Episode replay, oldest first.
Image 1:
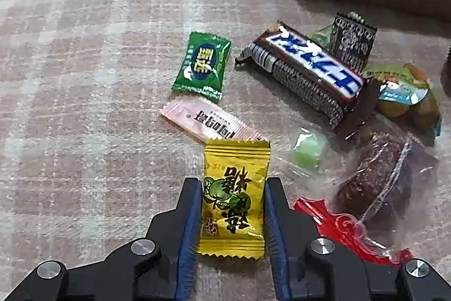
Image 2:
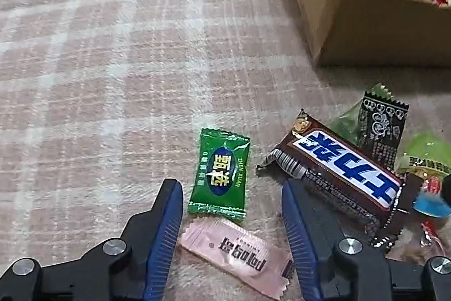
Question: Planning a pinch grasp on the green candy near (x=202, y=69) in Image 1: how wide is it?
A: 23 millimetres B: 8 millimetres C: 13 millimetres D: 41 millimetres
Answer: A

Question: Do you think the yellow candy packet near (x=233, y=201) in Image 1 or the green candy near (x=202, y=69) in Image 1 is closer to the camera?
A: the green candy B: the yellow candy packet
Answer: B

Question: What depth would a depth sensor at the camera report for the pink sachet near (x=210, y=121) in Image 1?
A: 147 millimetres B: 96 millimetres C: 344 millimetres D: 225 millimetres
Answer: A

